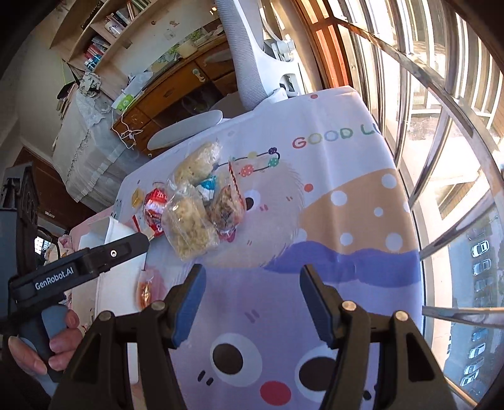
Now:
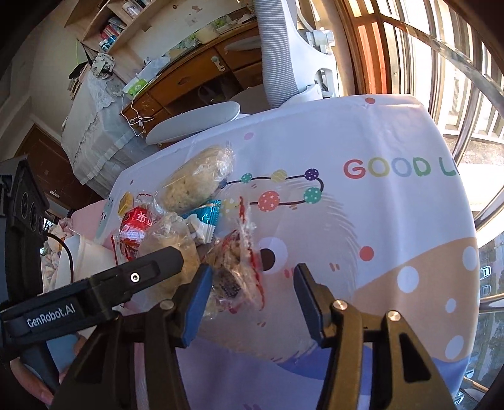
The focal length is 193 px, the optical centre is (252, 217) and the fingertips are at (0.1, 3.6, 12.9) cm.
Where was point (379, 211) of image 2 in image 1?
[315, 163]
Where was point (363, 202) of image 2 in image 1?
[304, 160]
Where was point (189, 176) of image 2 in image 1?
[193, 162]
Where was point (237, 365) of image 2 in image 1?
[236, 278]
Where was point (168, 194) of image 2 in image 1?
[178, 177]
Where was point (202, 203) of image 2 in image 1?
[203, 179]
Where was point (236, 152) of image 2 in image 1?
[223, 145]
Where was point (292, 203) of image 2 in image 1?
[261, 169]
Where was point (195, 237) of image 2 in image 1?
[202, 197]
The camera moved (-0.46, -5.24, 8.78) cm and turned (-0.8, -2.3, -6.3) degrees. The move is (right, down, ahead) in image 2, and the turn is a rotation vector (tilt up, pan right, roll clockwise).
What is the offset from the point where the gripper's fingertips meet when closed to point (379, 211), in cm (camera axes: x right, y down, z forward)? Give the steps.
Match in image 1: (315, 163)
Lens distortion: too large to triangulate
Depth ~ 11.9 cm
Right of the camera ~ 9.2 cm
Down from the camera ~ -0.4 cm
Offset = (right, down, depth) - fingertips = (9.2, -0.4, 11.9) - (0.1, 3.6, 12.9) = (9.1, -4.0, -1.0) cm
If I closed now, would that point be between the fingertips? no
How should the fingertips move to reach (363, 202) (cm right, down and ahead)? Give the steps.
Match in image 1: (304, 160)
Lens distortion: too large to triangulate
Depth ~ 12.8 cm
Right of the camera ~ 8.3 cm
Down from the camera ~ -1.1 cm
Offset = (right, down, depth) - fingertips = (8.3, -1.1, 12.8) - (0.1, 3.6, 12.9) = (8.2, -4.7, -0.1) cm
If I closed now, would that point be between the fingertips? no
